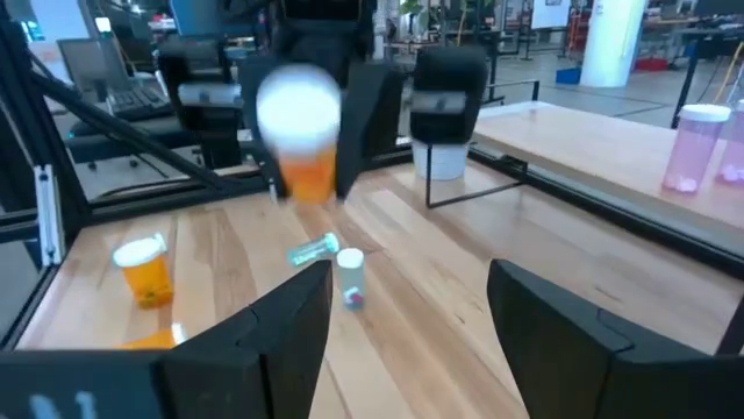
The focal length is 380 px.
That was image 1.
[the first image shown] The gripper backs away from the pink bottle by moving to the left.
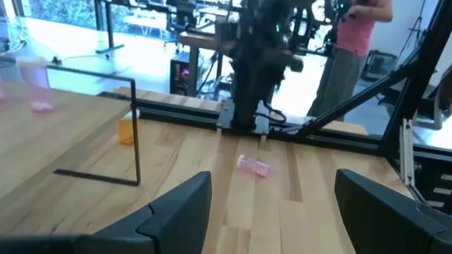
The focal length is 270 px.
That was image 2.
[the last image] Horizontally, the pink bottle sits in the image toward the left.
